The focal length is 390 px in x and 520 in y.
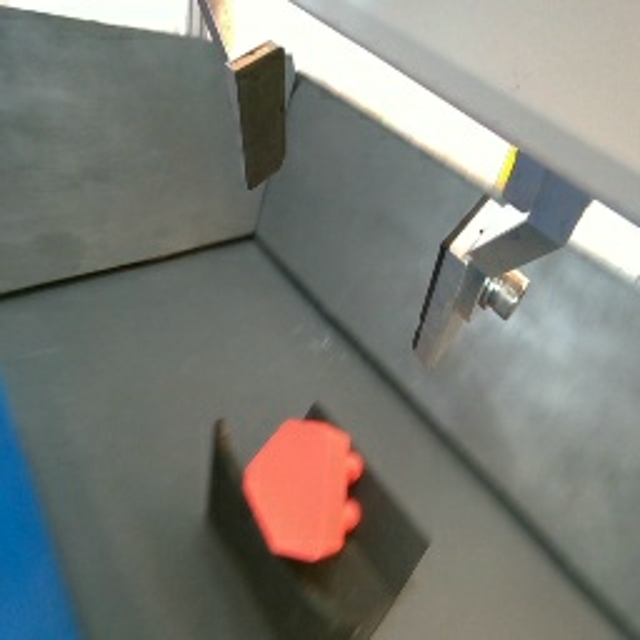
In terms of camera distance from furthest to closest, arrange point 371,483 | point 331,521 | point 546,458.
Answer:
point 546,458 > point 371,483 > point 331,521

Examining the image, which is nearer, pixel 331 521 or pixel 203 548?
pixel 331 521

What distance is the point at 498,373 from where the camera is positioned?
388 mm

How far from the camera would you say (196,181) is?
49.6 cm

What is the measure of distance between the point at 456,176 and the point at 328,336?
8.27 inches

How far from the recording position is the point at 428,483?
1.166 ft

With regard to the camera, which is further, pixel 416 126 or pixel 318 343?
pixel 416 126

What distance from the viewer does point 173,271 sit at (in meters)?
0.463

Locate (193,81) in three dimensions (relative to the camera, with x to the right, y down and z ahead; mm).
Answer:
(-153, -234, 502)

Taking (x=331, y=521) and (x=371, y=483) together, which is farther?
(x=371, y=483)

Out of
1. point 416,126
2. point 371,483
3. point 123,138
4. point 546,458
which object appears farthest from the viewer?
point 416,126

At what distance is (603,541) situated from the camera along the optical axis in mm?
325

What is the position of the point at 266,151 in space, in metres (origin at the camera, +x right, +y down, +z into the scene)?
(-0.018, -0.049, 0.149)

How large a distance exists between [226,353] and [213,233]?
16.2cm

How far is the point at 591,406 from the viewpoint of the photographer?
35.4 cm

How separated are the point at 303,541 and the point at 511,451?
0.250 m

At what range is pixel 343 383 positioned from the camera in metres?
0.414

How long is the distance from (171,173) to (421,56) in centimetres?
45.4

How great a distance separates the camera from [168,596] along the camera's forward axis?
244mm

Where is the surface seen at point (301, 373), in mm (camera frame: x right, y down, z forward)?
(-12, 40, 407)

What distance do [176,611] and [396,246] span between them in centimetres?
35.6

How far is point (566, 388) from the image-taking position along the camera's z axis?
365 millimetres

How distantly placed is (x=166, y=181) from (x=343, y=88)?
315 mm
